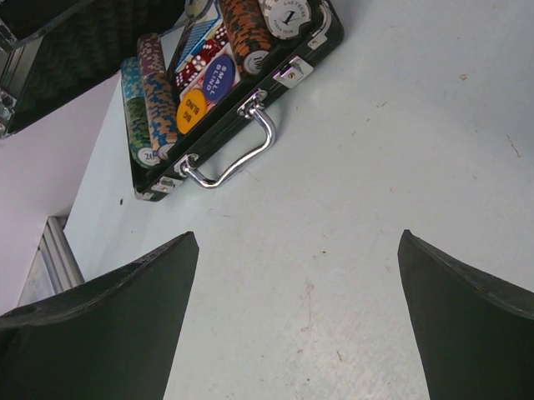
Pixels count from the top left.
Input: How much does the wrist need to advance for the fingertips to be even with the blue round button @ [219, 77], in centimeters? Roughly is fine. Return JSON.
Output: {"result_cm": 24}
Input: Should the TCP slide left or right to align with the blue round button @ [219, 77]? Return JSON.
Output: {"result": "left"}
